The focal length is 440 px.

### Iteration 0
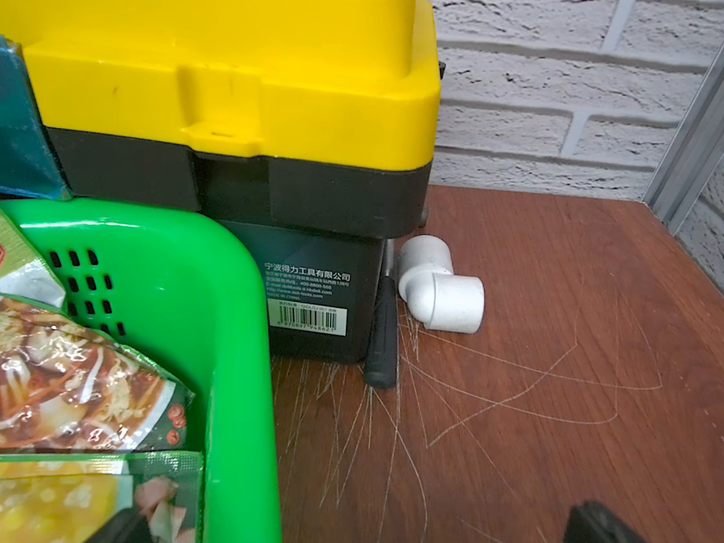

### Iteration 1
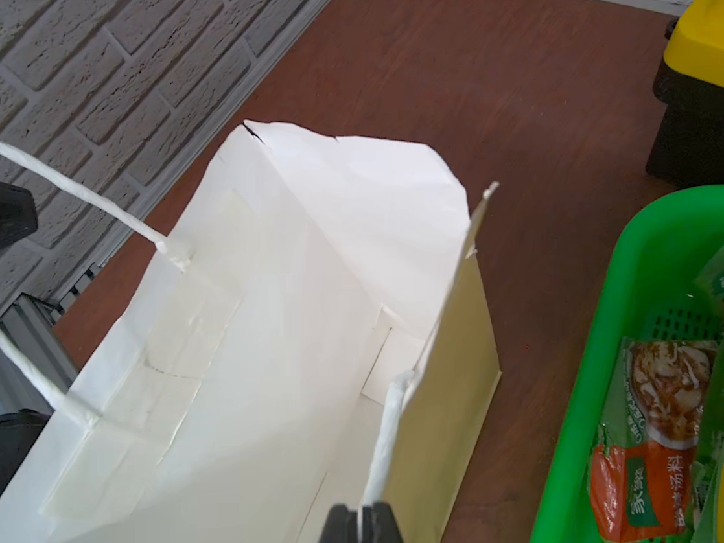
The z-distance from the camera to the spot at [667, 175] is 391 millimeters.
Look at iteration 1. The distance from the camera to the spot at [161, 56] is 609 millimeters.
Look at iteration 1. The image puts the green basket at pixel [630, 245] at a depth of 302 millimeters.
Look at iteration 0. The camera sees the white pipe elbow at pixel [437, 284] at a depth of 275 millimeters.
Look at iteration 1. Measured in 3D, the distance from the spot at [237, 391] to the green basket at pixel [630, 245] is 279 millimeters.
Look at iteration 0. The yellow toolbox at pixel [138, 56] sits 145 millimeters from the camera.
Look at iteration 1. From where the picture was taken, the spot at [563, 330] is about 384 millimeters away.
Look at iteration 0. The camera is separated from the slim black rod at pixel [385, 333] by 264 millimeters.
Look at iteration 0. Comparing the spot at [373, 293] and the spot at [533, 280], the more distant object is the spot at [533, 280].
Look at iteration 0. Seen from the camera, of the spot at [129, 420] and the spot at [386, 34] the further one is the spot at [129, 420].
